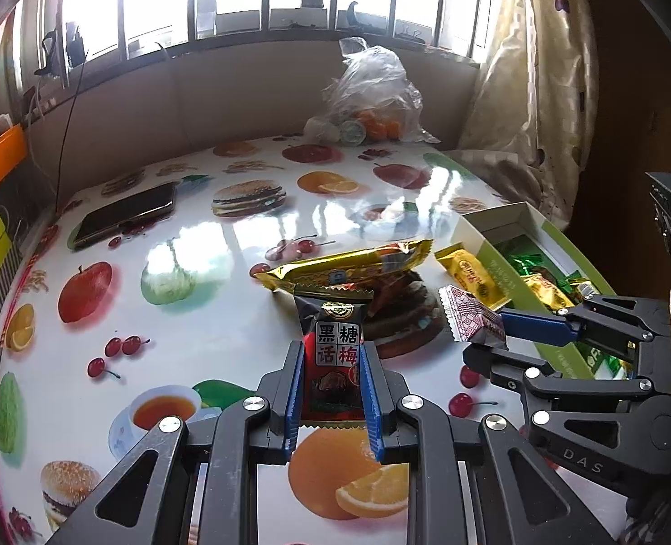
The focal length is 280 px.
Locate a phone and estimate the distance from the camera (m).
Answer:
(127, 214), 0.281 m

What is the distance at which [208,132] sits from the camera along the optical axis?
442 millimetres

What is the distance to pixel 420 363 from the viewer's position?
0.610 feet

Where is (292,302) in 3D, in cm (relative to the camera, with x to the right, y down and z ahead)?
(-3.4, 2.3, 21.8)

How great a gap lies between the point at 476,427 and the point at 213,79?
1.900 ft

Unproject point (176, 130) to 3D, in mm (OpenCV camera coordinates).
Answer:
(-297, -270, 410)

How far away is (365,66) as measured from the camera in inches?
14.20

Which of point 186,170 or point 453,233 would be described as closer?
point 453,233

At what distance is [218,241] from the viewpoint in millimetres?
263

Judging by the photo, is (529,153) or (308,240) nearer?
(308,240)

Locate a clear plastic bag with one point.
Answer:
(371, 94)

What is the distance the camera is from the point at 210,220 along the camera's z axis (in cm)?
28.6

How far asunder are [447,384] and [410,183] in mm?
284

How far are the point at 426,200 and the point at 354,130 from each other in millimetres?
206

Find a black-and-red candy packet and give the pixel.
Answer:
(333,338)

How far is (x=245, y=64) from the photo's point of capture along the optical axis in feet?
1.283

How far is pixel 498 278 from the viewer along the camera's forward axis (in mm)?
227

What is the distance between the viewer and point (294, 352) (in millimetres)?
107

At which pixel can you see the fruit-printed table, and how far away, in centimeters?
(159, 247), 25.3 centimeters

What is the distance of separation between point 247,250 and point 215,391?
0.139m

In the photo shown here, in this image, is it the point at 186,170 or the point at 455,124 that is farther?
the point at 455,124
